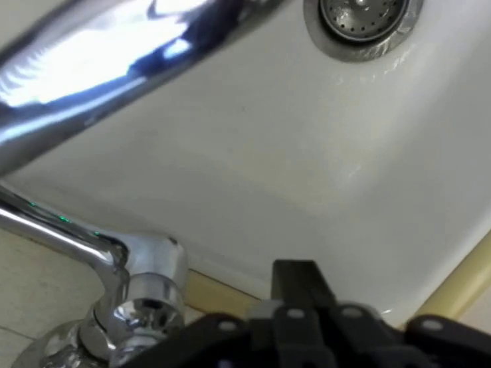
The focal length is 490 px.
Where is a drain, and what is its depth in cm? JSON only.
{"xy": [361, 20], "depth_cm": 46.6}
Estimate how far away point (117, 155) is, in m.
0.43
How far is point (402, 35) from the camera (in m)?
0.47
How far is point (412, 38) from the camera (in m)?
0.47
